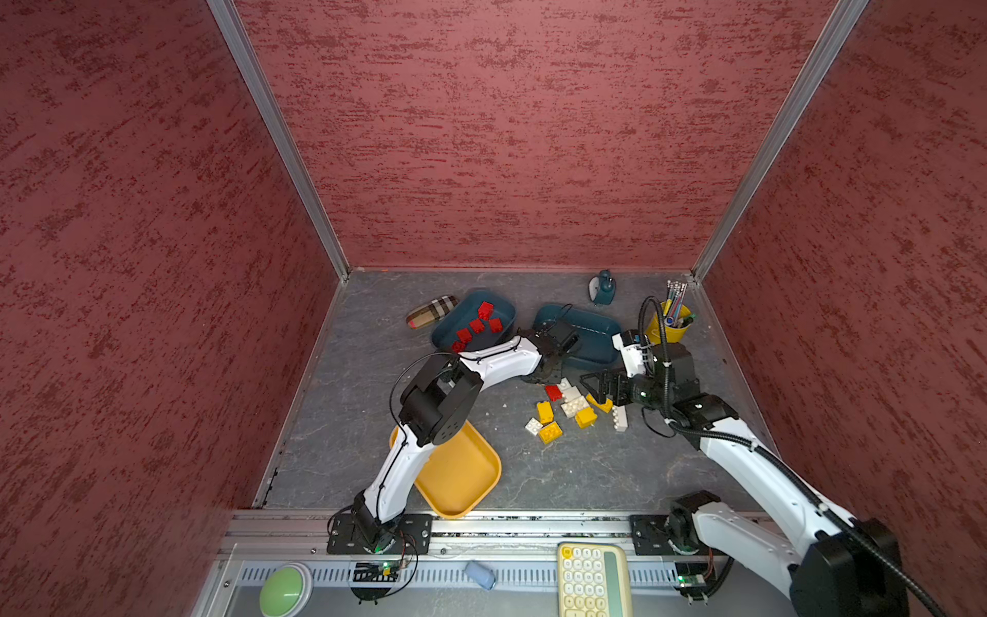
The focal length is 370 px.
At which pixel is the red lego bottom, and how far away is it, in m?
(486, 310), 1.098 m
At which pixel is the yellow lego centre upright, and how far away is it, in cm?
(545, 412), 90.0 cm
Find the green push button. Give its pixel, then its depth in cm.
(284, 584), 68.6 cm
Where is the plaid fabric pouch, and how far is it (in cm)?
(431, 311), 109.6 cm
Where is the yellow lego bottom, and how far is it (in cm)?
(549, 433), 88.8 cm
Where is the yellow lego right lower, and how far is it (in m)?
(586, 417), 0.899 m
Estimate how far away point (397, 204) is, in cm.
108.2
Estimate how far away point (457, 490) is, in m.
0.815
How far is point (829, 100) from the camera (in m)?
0.789
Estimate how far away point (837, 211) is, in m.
0.769
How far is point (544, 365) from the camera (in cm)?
73.1
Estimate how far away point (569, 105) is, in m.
0.867
